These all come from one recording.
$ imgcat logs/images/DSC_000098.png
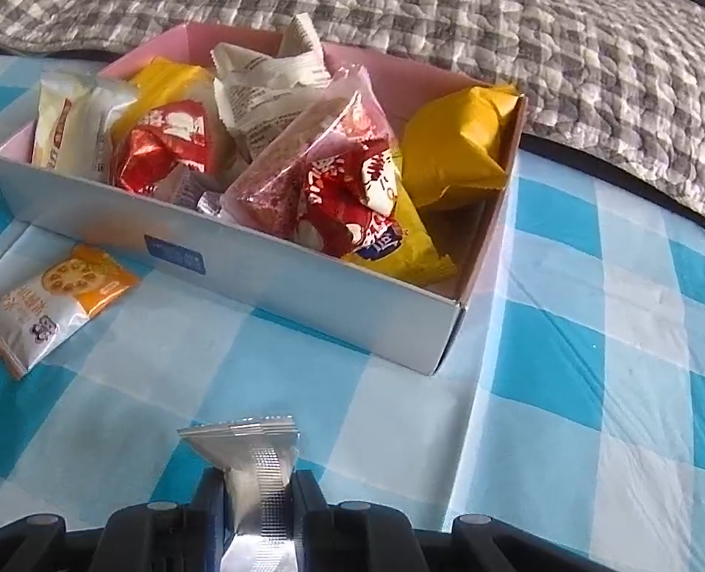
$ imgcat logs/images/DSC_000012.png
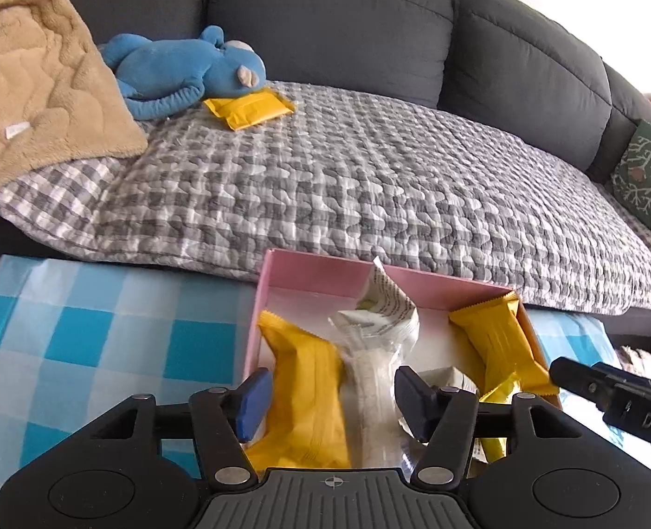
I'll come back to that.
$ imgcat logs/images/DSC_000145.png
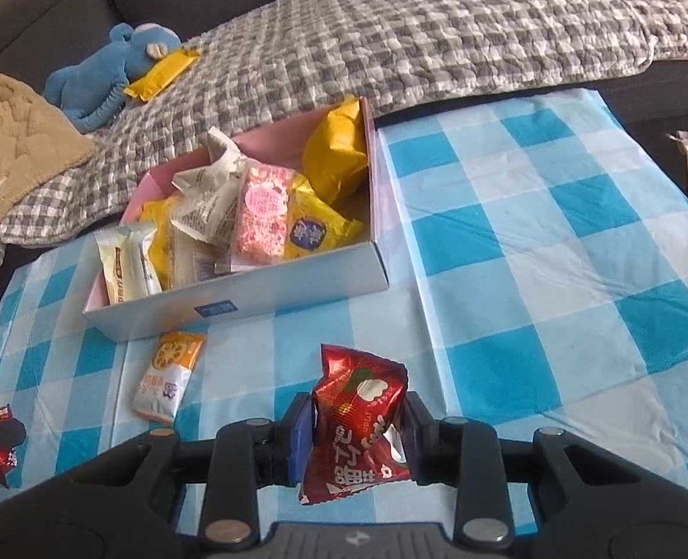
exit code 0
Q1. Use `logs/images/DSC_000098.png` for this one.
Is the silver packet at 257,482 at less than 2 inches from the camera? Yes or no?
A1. No.

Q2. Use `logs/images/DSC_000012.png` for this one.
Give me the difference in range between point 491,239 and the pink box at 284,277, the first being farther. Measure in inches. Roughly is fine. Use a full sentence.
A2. The depth of point 491,239 minus the depth of the pink box at 284,277 comes out to 2 inches.

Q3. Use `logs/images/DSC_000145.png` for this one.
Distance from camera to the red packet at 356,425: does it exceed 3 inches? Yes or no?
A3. Yes.

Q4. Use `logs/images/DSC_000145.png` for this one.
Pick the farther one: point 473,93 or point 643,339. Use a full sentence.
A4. Comparing point 643,339 and point 473,93, the more distant object is point 473,93.

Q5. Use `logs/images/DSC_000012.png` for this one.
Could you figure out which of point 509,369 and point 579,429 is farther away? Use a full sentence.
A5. Of point 509,369 and point 579,429, the more distant from the viewpoint is point 509,369.

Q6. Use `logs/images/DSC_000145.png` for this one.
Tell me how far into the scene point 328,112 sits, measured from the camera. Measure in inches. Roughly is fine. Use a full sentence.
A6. Looking through the camera, point 328,112 is about 14 inches away.

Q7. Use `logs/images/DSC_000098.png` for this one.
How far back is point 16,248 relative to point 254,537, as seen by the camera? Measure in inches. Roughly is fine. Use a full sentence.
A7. The front-to-back separation from point 254,537 back to point 16,248 is 6 inches.

